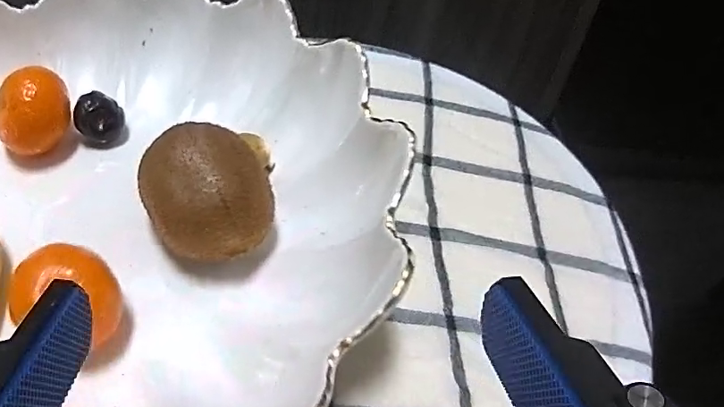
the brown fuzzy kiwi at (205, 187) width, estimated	5.4 cm.
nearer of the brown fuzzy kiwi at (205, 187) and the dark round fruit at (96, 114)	The brown fuzzy kiwi.
